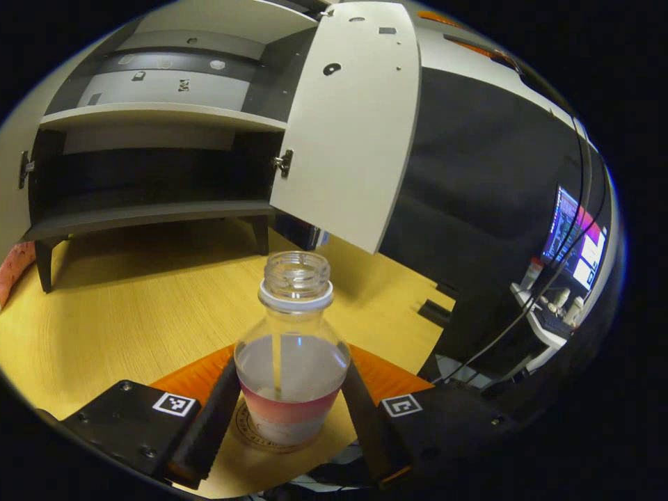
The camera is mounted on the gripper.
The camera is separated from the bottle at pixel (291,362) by 93 mm.
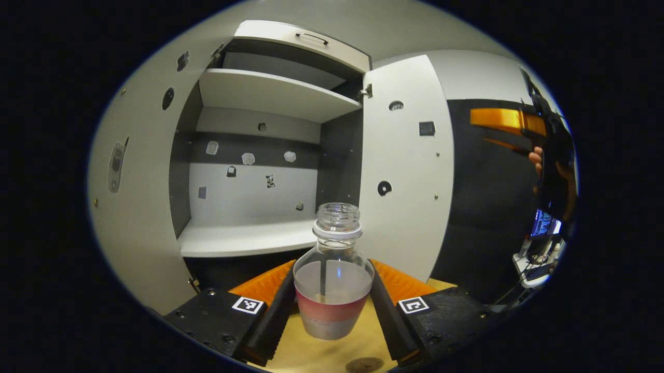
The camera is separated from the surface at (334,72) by 462 mm.
